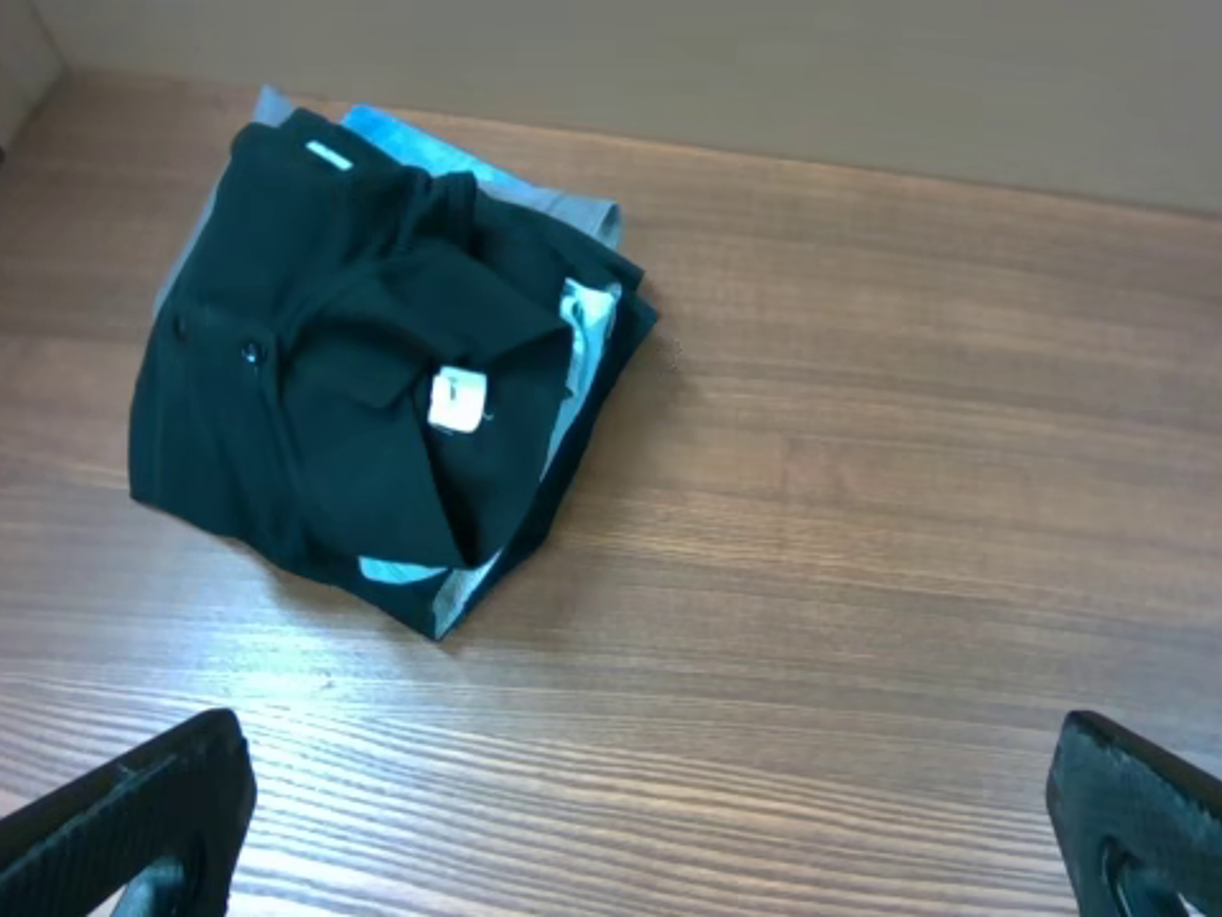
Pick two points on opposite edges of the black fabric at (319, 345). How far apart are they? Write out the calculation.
Real size ≈ 22.4 cm
Endpoints: (177, 280), (574, 463)
Size in the image = √((574 - 177)² + (463 - 280)²) = 437 px
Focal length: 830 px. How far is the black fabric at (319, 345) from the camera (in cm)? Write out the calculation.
Distance from the camera = focal length · real size / size in the image = 830 · 22.4 / 437 = 42.5 cm
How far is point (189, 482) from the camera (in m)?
0.43
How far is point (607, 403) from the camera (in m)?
0.57
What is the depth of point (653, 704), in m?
0.48
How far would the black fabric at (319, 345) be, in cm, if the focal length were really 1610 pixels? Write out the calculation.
Distance from the camera = focal length · real size / size in the image = 1610 · 22.4 / 437 = 82.5 cm
